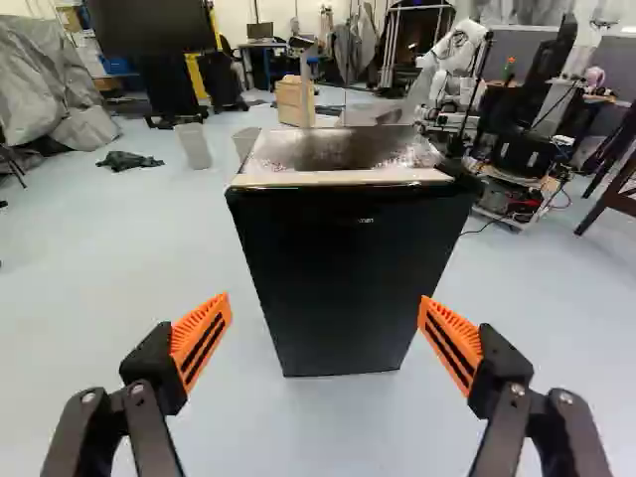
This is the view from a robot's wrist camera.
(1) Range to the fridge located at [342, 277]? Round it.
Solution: Roughly 23 inches.
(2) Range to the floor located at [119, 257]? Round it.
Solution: Roughly 59 inches.
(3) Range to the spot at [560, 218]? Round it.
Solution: Roughly 71 inches.
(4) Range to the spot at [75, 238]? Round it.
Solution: Roughly 65 inches.
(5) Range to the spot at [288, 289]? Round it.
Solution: Roughly 23 inches.
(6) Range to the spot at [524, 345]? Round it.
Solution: Roughly 41 inches.
